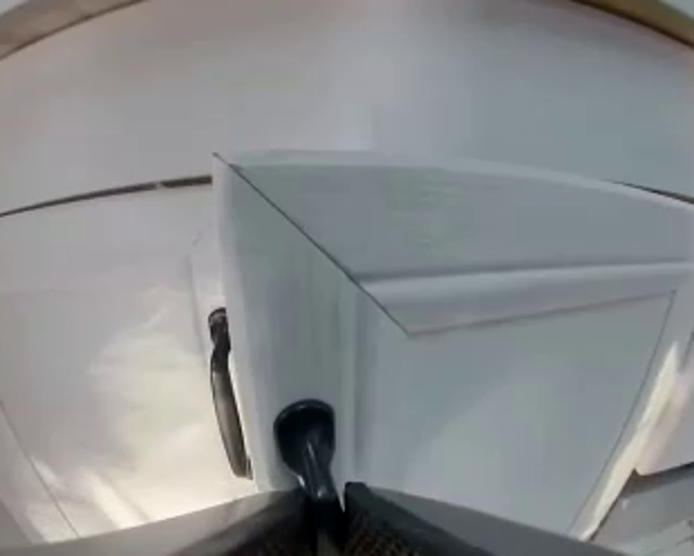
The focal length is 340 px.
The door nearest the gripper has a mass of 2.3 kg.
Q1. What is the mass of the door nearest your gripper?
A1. The door nearest my gripper has a mass of 2.3 kg.

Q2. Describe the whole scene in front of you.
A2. White cabinet doors with dark, curved handles fill most of the view, and one door appears to be swung partly open. The dark fingers of your gripper are at the bottom edge, right by one of the handles. Bright light falls on parts of the white surfaces.

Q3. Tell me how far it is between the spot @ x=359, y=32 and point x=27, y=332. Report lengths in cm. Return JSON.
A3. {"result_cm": 25.6}

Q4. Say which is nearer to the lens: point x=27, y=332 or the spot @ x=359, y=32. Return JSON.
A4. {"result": "spot @ x=359, y=32"}

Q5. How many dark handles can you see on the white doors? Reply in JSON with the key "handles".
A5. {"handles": 2}

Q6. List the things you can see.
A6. I can see white cabinet doors, dark curved handles, a white panel above the doors, and the dark fingers of my gripper.

